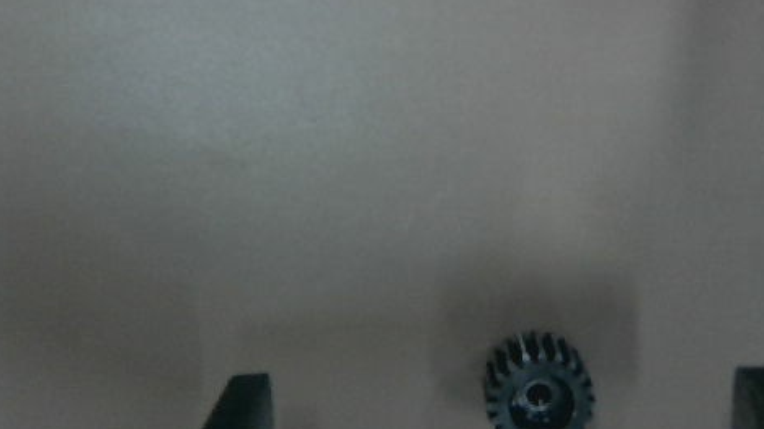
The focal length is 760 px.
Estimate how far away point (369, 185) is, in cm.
15.5
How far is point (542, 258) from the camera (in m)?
0.157
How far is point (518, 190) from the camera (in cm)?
15.5
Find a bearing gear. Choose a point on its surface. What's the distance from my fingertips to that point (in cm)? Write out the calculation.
Where the fingertips would meet: at (497, 386), depth: about 16.0 cm
Bearing gear: at (537, 380), depth: about 15.2 cm
Ahead = object depth - fingertip depth = 15.2 - 16.0 = -0.8 cm
Right of the fingertips: about 0.8 cm
Down from the fingertips: about -0.4 cm
Total distance = sqrt(ahead^2 + right^2 + down^2) = sqrt((-0.8)^2 + 0.8^2 + (-0.4)^2) = 1.2 cm
